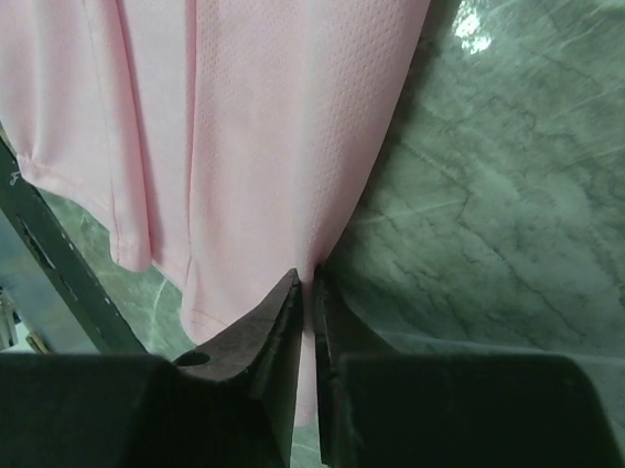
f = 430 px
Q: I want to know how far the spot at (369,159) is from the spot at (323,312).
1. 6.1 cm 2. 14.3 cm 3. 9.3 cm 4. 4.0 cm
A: 4. 4.0 cm
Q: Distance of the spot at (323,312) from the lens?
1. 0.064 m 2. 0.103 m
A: 2. 0.103 m
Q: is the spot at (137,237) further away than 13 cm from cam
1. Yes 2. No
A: 1. Yes
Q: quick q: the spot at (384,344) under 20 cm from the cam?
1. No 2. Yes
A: 2. Yes
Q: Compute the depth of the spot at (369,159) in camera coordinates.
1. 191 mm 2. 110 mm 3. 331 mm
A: 2. 110 mm
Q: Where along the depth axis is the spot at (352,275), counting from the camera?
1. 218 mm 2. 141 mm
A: 2. 141 mm
